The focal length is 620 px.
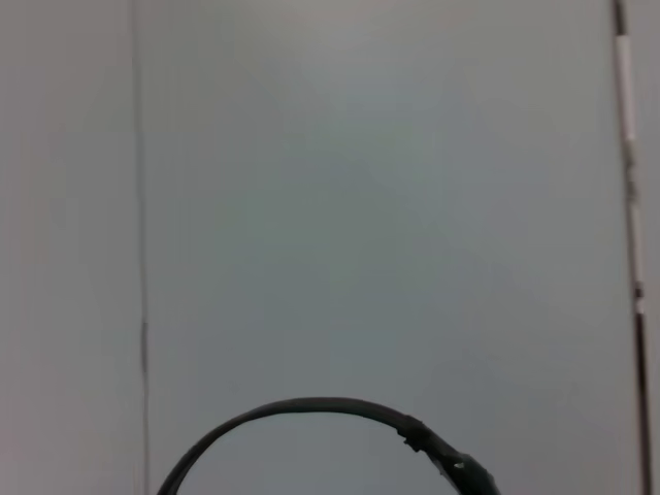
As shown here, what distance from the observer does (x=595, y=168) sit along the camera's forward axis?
0.37 metres

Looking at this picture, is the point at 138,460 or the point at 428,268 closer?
the point at 428,268

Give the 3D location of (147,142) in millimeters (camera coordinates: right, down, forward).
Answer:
(-165, -93, 547)

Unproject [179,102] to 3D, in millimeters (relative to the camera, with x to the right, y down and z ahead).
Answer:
(-133, -124, 531)

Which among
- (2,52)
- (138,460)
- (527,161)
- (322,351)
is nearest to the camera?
(527,161)

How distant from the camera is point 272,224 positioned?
0.48m

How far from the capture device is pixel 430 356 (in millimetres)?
419

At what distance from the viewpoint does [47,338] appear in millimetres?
599

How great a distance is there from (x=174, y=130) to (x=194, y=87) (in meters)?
0.04

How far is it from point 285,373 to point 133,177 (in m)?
0.23

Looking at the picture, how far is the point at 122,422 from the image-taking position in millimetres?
558

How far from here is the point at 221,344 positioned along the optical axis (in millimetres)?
510

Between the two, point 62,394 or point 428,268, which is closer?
point 428,268

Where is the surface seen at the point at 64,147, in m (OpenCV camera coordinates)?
(-0.255, -0.095, 0.591)

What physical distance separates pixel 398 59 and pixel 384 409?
24.4 centimetres

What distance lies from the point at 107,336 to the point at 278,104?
0.26 metres

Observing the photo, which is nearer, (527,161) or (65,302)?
(527,161)

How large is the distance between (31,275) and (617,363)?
52.0 cm

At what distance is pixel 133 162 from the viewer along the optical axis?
0.56 metres

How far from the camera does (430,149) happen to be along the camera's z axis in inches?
16.61

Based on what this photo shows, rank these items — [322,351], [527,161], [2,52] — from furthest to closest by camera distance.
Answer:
1. [2,52]
2. [322,351]
3. [527,161]

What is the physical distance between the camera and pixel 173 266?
53.3 centimetres

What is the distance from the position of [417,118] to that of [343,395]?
20.3 centimetres
